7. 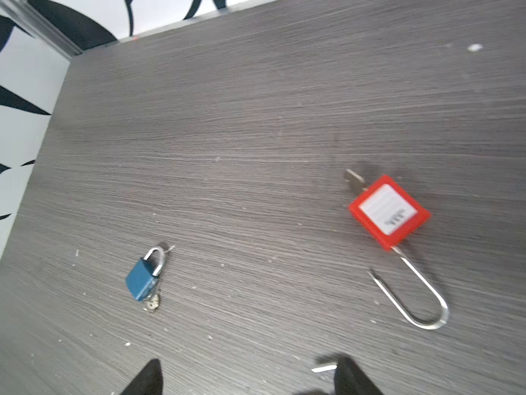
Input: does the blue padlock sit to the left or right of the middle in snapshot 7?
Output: Left
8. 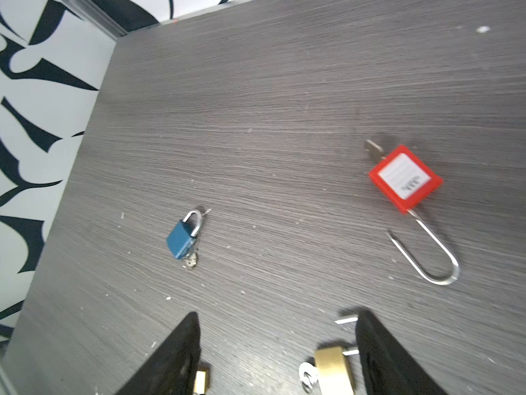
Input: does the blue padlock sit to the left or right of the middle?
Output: Left
